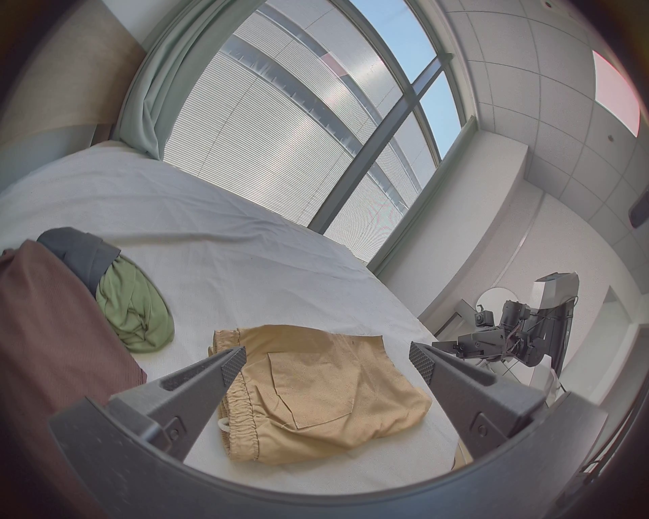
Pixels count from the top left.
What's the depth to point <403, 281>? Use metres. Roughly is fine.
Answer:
2.0 metres
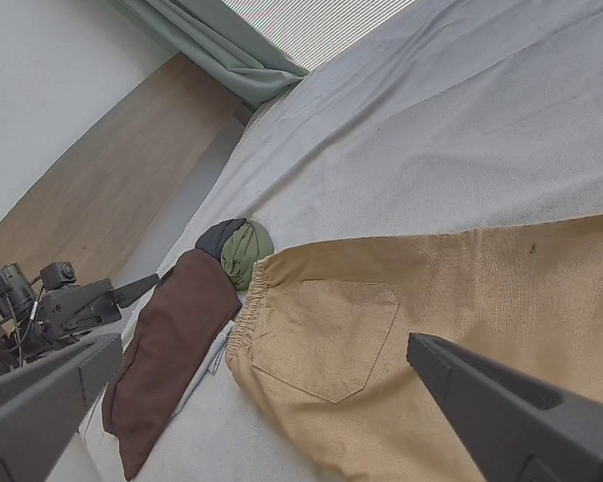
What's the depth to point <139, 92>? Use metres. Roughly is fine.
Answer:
1.0 metres
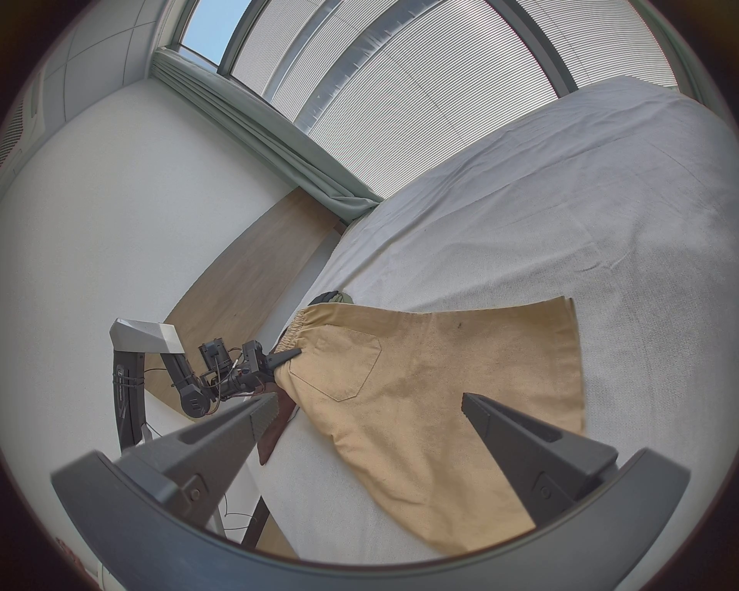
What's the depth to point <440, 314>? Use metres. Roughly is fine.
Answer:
0.3 metres
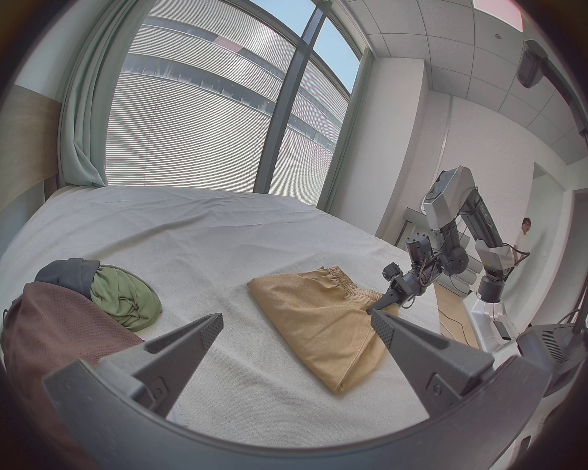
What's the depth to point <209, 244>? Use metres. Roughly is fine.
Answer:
0.4 metres
